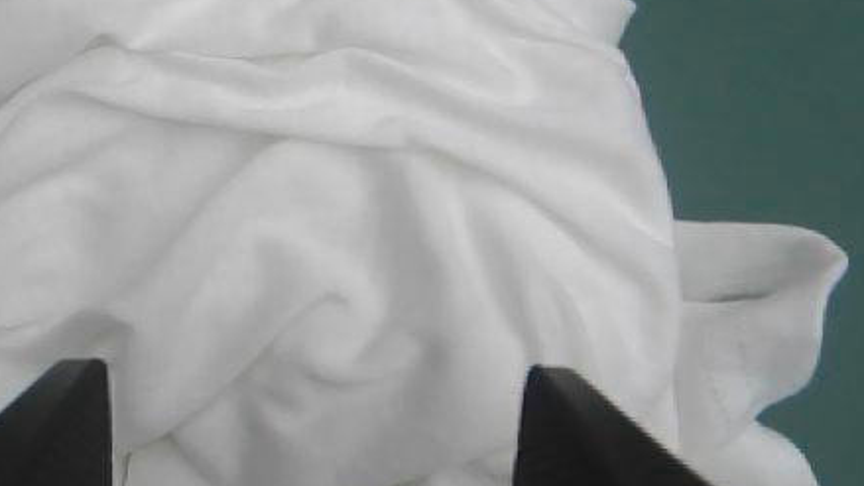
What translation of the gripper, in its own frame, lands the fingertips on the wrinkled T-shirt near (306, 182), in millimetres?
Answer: Left by 1 millimetre, up by 2 millimetres and forward by 83 millimetres.
